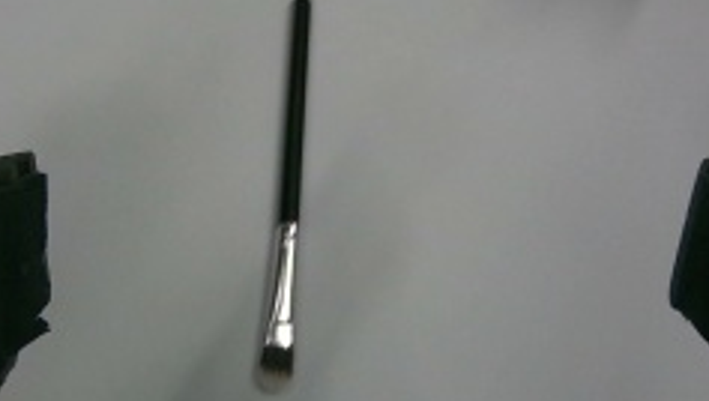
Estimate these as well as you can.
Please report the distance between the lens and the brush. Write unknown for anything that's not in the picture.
~9.2 in
